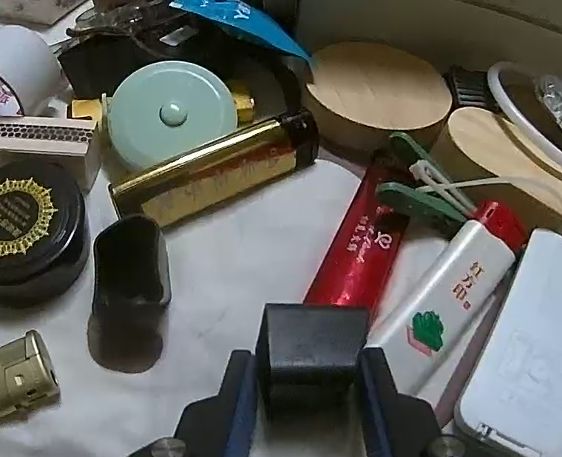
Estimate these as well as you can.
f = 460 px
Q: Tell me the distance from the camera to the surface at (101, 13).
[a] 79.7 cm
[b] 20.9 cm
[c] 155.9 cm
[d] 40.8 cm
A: b
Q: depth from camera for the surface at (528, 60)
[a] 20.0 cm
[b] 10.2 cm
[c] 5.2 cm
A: a
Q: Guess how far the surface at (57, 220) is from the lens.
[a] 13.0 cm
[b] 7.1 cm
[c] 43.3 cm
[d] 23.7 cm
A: a
